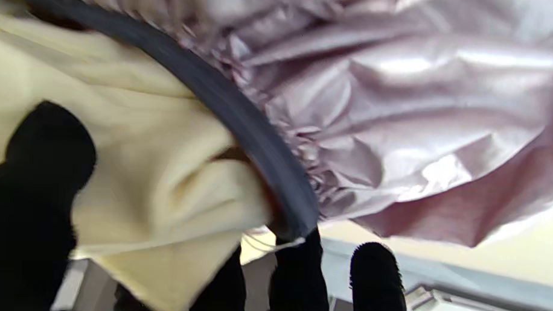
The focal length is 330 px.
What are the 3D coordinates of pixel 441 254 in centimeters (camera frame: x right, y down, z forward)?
(19.3, 11.7, 41.9)

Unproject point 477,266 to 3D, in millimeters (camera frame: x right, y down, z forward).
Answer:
(237, 133, 426)

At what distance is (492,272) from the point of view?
0.432m

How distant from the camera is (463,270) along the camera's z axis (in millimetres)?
453

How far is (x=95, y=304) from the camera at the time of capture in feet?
1.638

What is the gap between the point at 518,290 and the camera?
17.42 inches

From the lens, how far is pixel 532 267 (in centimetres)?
38.6

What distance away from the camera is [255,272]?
0.474 metres

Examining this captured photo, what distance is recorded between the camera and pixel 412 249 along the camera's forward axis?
16.95 inches

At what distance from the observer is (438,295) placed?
1.472 ft

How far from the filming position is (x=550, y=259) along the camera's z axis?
0.353 meters
